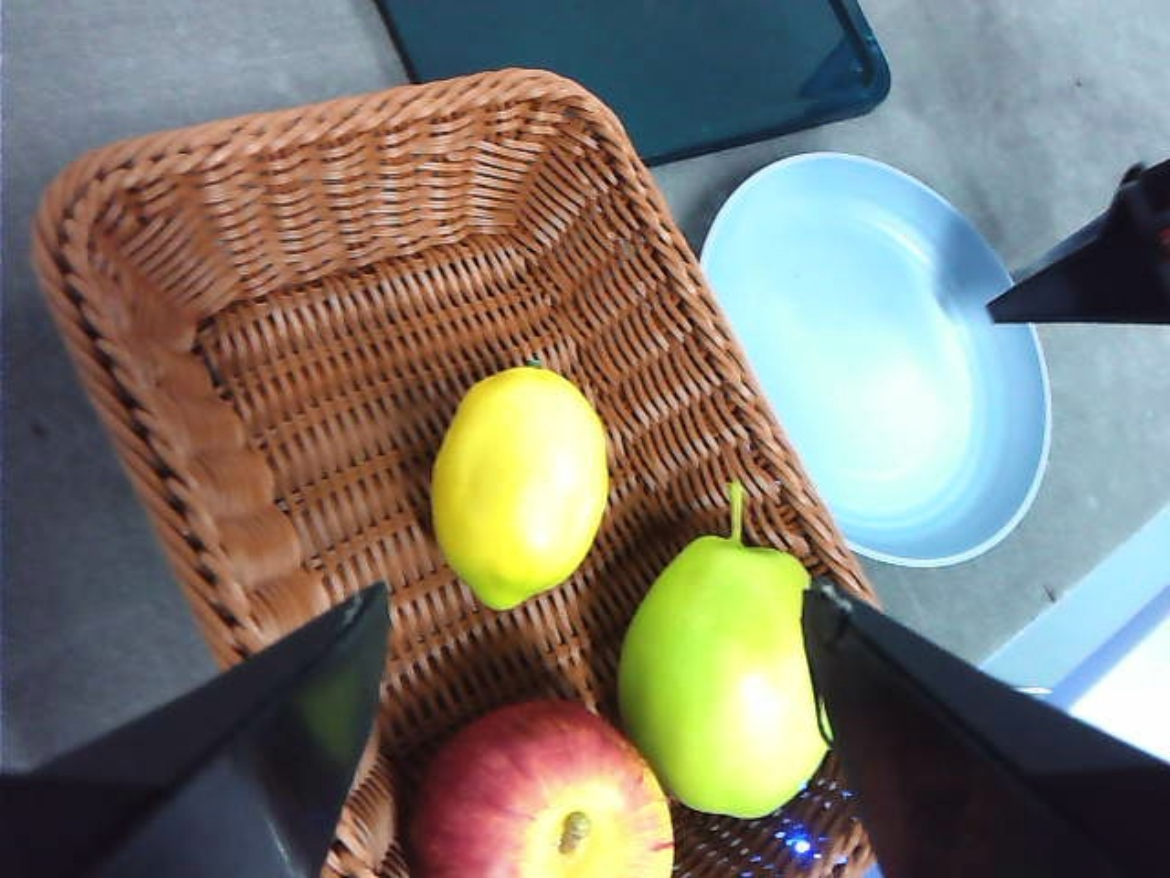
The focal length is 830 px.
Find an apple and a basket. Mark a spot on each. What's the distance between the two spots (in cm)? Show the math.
Apple: at (542, 802), depth: about 22.4 cm
Basket: at (220, 346), depth: about 28.8 cm
Difference in the image plane: about 17.3 cm
Depth difference = 28.8 - 22.4 = 6.4 cm
Distance = sqrt(difference in the image plane^2 + depth difference^2) = sqrt(17.3^2 + 6.4^2) = 18.4 cm
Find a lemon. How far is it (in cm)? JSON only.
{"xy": [518, 480], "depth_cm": 25.2}
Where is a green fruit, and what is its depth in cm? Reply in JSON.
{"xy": [717, 668], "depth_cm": 24.7}
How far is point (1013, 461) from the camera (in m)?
0.415
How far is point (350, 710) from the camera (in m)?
0.112
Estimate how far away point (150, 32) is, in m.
0.319
